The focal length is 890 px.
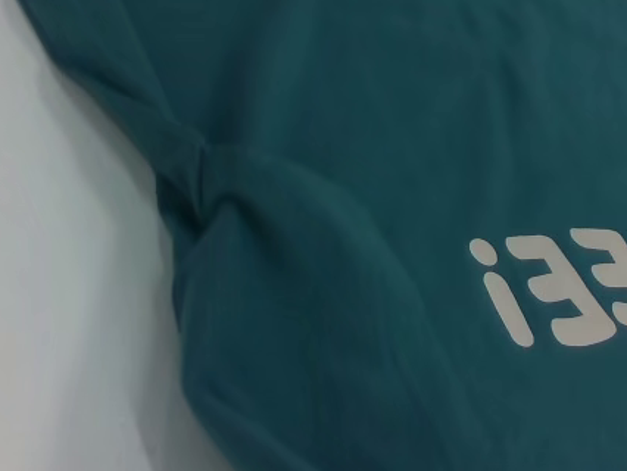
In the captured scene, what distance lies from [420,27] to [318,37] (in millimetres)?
69

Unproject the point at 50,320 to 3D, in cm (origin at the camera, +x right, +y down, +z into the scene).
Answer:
(-8.1, 2.6, 27.7)

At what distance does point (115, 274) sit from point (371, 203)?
0.114 meters

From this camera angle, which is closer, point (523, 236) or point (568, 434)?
point (568, 434)

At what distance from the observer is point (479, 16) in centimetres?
49.4

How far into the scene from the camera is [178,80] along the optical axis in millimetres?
365

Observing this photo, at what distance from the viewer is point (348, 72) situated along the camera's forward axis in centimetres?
41.4

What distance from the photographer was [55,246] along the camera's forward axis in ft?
0.966

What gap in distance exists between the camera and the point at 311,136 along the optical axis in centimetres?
37.5

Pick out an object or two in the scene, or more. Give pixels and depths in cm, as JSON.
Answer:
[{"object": "folded sleeve", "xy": [299, 305], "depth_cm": 30.6}]

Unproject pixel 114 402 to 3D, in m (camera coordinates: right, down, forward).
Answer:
(-0.060, 0.050, 0.269)

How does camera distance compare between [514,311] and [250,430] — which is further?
[514,311]

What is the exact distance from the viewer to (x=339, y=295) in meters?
0.313

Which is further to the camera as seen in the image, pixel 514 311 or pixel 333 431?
pixel 514 311

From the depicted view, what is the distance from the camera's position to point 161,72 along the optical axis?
14.28 inches

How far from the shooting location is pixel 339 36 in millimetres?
431

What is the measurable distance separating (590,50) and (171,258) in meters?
0.316

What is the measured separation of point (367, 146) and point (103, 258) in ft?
0.445
